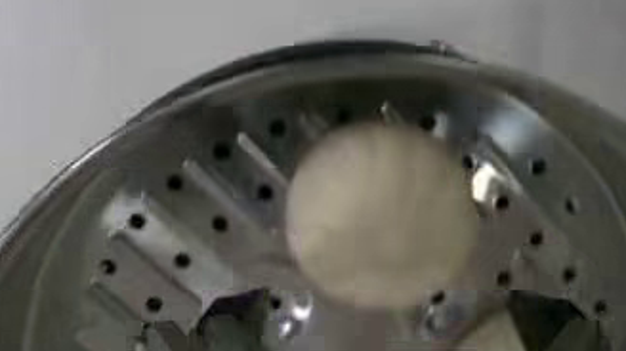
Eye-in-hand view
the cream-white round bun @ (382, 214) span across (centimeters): 7.3
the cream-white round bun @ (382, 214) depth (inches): 8.9
